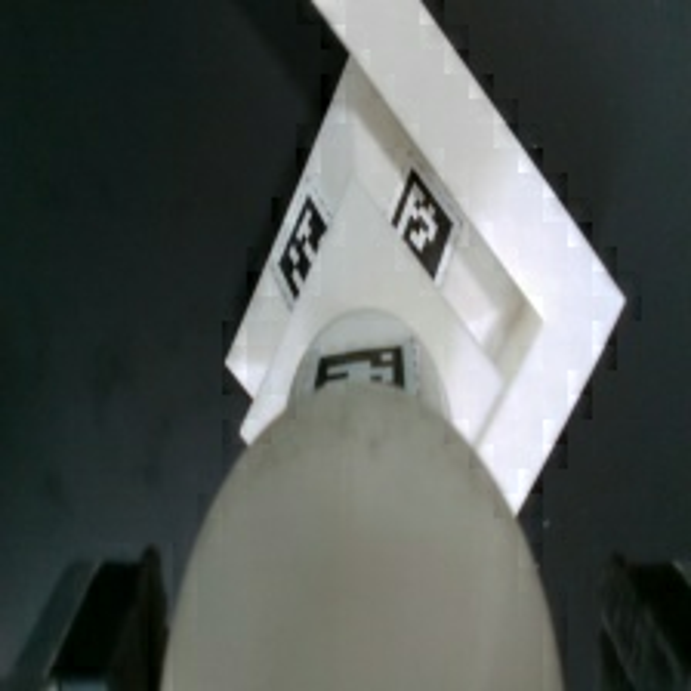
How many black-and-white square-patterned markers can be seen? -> Three markers.
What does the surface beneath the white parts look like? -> It is a plain, very dark surface.
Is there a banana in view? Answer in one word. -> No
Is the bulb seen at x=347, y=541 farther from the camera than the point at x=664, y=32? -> No
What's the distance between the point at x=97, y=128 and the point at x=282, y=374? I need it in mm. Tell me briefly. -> About 111 mm.
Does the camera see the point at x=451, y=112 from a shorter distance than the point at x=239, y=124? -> Yes
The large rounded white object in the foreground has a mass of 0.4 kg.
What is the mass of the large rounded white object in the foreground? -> The large rounded white object has a mass of 0.4 kg.
